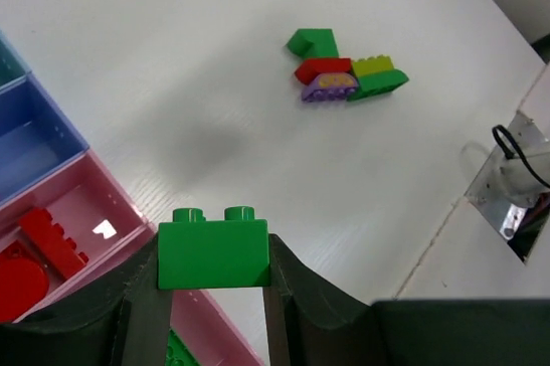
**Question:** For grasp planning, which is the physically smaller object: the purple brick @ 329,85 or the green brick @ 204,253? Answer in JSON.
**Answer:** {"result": "green brick"}

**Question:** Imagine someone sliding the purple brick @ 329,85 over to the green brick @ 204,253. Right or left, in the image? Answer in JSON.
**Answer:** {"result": "left"}

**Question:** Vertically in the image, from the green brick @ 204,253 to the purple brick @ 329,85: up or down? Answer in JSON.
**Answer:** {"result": "up"}

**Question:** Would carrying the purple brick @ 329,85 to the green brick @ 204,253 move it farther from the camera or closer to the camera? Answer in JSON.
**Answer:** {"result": "closer"}

